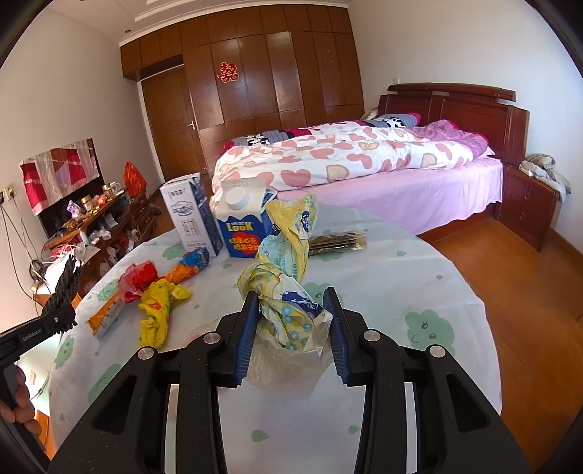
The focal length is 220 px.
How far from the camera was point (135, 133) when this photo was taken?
103.33 inches

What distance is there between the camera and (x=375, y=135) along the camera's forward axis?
1337 millimetres

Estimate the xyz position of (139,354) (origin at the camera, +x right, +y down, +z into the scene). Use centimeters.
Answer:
(-5.4, 4.2, 6.0)

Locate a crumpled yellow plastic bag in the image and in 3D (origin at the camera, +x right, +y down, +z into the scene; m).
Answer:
(288, 277), at (0.000, 0.020, 0.117)

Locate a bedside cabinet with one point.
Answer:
(528, 204)

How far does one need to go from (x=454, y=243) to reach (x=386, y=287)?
4.362 feet

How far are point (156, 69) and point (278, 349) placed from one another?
4.210 m

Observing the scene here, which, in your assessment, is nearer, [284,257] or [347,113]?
[284,257]

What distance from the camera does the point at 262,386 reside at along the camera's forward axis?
0.345 feet

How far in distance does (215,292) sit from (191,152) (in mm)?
3907

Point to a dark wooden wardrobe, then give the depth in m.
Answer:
(277, 77), 2.689 m

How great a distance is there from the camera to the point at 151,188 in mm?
3131

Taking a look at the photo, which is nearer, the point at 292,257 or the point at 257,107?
the point at 292,257

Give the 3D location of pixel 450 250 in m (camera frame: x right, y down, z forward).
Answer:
(0.987, 0.070, 1.113)

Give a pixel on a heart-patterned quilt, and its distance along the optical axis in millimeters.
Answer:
(339,153), 977 millimeters

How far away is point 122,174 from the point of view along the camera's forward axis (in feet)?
7.309

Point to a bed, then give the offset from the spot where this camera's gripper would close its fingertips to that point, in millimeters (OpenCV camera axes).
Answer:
[364,171], offset (346, -342, 821)

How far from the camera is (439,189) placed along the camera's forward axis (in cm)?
97.3

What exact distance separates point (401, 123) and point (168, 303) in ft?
7.825

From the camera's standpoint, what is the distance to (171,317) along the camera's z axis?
0.243 metres

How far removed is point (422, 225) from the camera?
1069 millimetres
